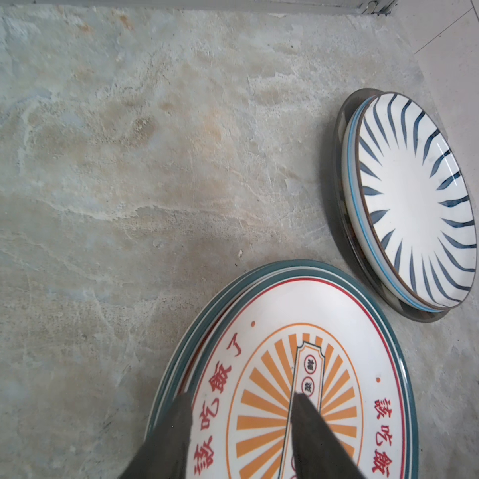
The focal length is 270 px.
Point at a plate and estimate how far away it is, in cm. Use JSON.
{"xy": [407, 198], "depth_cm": 25.9}
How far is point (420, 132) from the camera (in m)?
0.29
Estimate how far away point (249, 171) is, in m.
0.20
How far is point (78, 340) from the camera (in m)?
0.12
